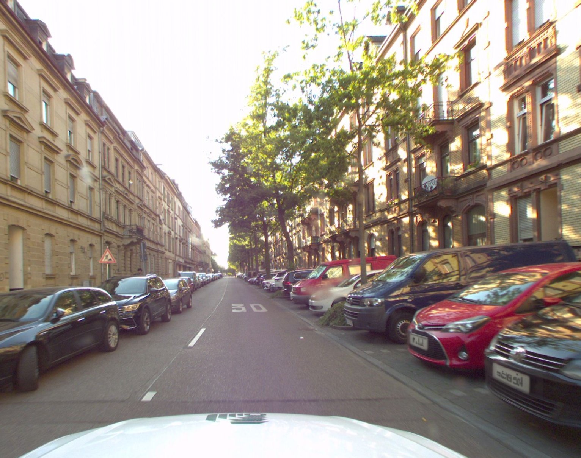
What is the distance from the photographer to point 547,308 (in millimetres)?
4576

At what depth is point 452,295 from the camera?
6815 mm

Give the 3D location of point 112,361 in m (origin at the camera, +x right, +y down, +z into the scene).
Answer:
(-3.29, 2.40, 6.12)

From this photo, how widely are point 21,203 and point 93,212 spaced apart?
359 inches

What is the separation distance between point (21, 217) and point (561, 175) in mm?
20380

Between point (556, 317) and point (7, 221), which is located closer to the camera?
point (556, 317)

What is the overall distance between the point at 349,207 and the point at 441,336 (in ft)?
97.0

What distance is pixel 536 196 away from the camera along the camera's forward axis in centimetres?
1469

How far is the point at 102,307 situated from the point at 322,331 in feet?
18.5

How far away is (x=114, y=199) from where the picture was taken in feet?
90.9

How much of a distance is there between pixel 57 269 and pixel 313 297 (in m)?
13.8

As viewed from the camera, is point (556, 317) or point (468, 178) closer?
point (556, 317)

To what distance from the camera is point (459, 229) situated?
62.7 feet

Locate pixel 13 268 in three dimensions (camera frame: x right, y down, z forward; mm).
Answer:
(-12456, 1690, 14653)

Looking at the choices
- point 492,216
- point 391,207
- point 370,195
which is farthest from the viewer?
point 370,195

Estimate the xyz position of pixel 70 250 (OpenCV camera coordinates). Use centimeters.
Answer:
(-1285, 118, 1971)

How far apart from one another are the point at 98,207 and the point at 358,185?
19974mm

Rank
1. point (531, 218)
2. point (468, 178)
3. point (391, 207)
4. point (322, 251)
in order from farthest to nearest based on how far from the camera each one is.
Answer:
point (322, 251)
point (391, 207)
point (468, 178)
point (531, 218)

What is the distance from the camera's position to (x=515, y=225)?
15.6 meters

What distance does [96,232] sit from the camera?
75.6 feet

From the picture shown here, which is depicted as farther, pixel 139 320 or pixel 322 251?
pixel 322 251

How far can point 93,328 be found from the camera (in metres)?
6.40

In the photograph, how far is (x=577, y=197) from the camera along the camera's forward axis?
13.1 metres
